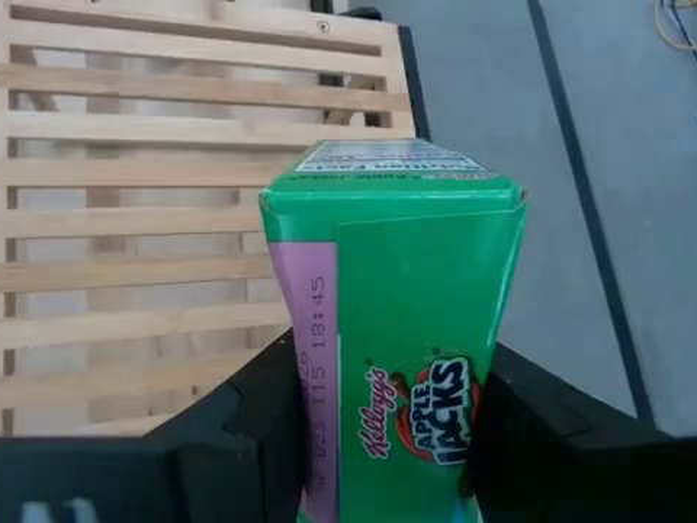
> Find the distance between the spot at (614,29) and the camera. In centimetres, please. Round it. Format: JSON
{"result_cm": 179}
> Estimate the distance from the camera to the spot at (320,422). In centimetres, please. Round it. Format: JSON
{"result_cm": 8}
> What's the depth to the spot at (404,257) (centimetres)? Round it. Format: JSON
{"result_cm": 6}
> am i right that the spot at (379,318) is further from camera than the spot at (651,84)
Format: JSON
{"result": false}
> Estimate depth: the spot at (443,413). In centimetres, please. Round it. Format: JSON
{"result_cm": 8}
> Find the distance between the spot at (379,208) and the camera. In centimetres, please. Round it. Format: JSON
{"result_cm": 6}
